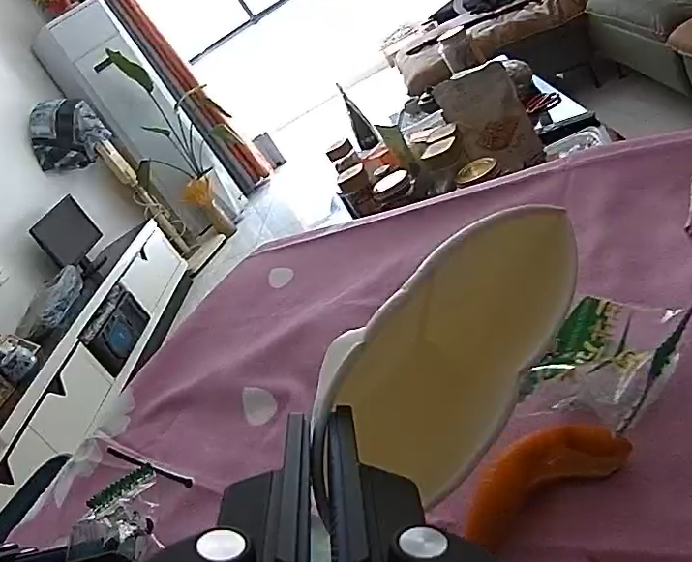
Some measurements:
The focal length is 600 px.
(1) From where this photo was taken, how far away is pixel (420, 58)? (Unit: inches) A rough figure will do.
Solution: 97 inches.
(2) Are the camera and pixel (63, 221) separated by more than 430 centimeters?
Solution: No.
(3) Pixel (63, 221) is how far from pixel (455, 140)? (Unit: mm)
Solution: 2340 millimeters.
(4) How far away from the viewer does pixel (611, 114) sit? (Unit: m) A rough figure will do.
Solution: 1.95 meters.
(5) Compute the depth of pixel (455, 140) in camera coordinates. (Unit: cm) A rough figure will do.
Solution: 106 centimeters.
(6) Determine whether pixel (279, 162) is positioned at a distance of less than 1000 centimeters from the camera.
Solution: Yes.
